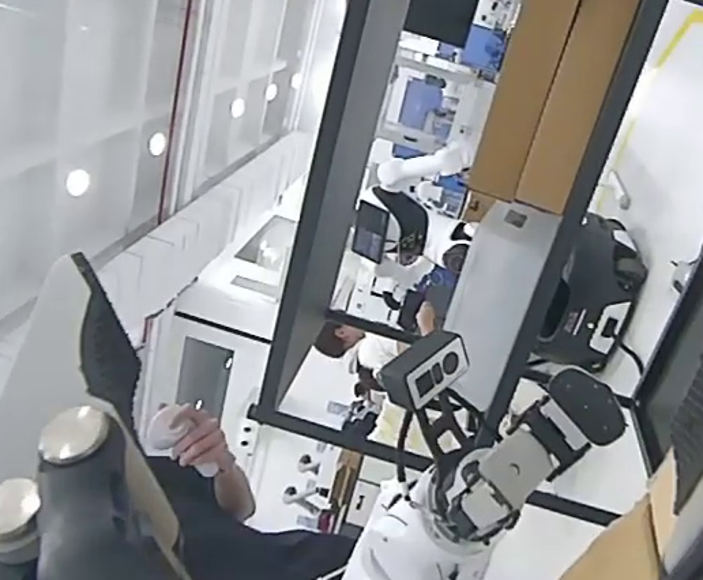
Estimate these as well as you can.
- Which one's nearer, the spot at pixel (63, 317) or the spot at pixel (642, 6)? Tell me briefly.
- Should be the spot at pixel (63, 317).
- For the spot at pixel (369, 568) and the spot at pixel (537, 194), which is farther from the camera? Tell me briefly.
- I'd go with the spot at pixel (537, 194).
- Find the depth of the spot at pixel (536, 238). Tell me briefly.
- Close to 801 millimeters.
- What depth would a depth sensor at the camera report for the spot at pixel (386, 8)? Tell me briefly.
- Maybe 776 millimeters.
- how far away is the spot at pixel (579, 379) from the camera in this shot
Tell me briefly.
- That's 453 millimeters.
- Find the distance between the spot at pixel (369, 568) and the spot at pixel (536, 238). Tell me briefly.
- 407 millimeters or so.
